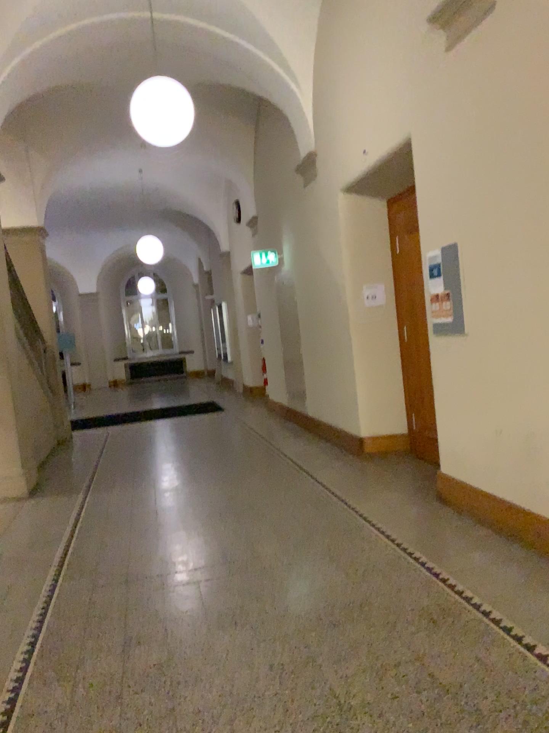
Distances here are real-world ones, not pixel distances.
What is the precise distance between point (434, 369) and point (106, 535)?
2.67 m

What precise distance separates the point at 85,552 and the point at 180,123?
3.32 meters

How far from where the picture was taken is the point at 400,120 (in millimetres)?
4391

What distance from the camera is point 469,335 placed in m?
3.95

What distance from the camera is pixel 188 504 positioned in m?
4.86

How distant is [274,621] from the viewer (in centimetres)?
292

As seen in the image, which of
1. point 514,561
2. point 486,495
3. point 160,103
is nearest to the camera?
point 514,561

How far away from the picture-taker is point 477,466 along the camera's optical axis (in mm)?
4020

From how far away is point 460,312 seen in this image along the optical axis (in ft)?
13.2

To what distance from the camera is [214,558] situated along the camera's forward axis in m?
3.76

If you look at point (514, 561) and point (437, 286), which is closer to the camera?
point (514, 561)

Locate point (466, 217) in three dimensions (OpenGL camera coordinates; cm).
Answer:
(120, 88, -379)

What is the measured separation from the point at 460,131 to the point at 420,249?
0.89 metres

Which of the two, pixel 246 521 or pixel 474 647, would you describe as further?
pixel 246 521

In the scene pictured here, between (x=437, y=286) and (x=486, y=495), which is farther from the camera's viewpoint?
(x=437, y=286)

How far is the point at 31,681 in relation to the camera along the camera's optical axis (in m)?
2.62

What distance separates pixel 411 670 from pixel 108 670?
129cm

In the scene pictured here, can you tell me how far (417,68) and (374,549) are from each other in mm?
3168

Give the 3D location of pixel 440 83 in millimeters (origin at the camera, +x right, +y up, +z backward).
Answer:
(1073, 1766, -3895)

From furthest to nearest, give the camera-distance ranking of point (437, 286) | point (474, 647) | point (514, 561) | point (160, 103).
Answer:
point (160, 103), point (437, 286), point (514, 561), point (474, 647)

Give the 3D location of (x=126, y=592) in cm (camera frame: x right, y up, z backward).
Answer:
(-83, -131, -340)

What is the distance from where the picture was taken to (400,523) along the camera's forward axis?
4.02 m

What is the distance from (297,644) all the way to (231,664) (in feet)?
1.01
